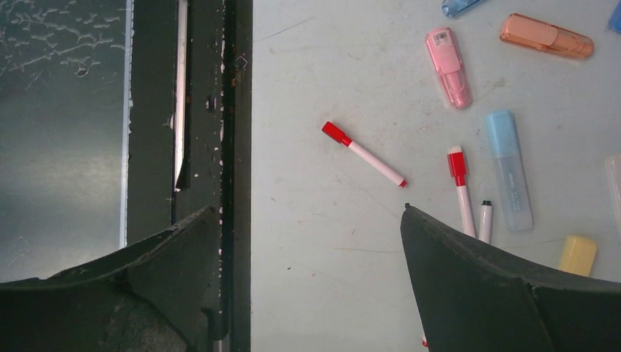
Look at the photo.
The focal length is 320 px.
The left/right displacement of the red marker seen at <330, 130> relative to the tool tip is 0.8 inches right.
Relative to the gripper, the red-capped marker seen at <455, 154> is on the right.
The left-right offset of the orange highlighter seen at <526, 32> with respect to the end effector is 8.4 inches right.
